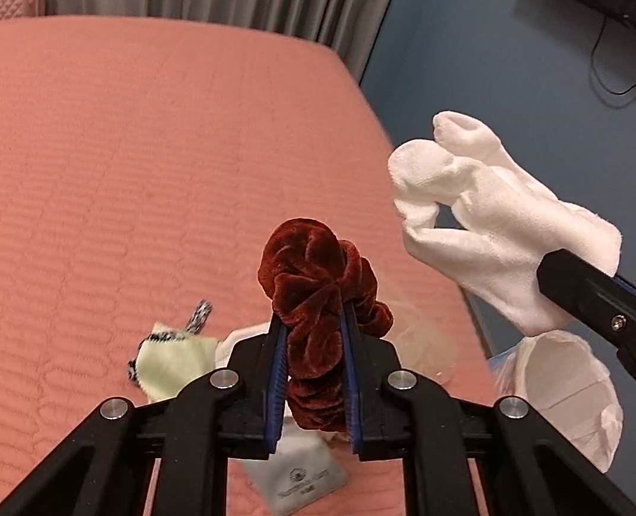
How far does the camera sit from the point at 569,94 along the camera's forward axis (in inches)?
27.13

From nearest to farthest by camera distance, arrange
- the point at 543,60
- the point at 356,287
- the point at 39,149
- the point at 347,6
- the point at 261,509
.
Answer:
the point at 356,287, the point at 261,509, the point at 39,149, the point at 543,60, the point at 347,6

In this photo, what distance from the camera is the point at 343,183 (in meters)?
0.564

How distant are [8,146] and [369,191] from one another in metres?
0.600

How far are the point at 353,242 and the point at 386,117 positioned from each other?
4.536 ft

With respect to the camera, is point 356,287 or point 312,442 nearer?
point 356,287

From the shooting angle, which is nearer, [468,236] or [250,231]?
[468,236]

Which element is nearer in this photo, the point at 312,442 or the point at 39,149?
the point at 312,442

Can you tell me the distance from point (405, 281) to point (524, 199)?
1.117 ft

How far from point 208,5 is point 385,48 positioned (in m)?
0.816

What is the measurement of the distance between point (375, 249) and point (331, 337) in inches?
15.21

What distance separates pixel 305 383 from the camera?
10.5 centimetres

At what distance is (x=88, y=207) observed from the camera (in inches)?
15.15

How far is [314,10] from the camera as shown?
4.118 feet

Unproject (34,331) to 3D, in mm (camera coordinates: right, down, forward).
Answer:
(-276, 82, 273)

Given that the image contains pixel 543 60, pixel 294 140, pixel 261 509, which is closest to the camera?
pixel 261 509

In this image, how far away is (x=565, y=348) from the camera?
1.498ft

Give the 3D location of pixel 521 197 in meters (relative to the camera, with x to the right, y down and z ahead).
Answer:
(0.078, -0.021, 0.123)

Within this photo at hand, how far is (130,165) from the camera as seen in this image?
45.2cm

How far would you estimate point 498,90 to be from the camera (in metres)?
0.943

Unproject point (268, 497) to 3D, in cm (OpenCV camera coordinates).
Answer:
(-3.8, 19.4, 24.5)

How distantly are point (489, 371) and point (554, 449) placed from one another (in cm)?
39.5

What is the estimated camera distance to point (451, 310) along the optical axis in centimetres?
44.7
